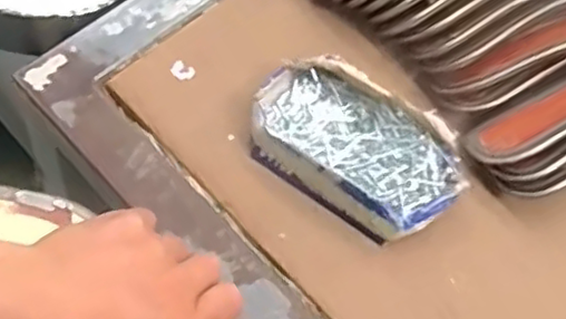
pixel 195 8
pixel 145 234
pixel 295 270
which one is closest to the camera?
pixel 145 234

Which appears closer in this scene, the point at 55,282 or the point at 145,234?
the point at 55,282

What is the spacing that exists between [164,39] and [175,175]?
105 millimetres

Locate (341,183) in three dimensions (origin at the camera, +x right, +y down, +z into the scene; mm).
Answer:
(33, 14, 435)

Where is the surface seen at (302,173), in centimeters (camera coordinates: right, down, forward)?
(1.0, 0.8, 44.1)

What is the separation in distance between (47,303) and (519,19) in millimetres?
351

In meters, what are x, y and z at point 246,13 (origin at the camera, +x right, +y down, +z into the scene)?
(-0.027, -0.104, 0.513)

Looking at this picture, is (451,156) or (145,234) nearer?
(145,234)

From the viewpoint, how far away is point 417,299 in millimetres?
446

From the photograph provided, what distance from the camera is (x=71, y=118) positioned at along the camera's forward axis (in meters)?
0.46

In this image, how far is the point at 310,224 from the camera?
0.44 meters

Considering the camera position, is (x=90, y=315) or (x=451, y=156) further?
(x=451, y=156)

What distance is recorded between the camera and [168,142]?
462mm

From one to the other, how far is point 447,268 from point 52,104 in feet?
0.88

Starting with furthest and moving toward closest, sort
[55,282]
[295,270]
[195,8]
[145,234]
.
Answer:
[195,8] → [295,270] → [145,234] → [55,282]

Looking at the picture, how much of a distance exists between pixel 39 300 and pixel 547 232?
322 mm

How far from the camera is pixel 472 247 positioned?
1.519 feet

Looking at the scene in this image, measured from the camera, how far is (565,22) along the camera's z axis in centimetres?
48.9

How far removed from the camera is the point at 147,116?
1.533 feet

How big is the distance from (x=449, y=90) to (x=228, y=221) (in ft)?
0.55

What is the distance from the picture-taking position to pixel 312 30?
0.51 m

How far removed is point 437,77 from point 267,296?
0.18m

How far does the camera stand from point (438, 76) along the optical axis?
48.7 centimetres
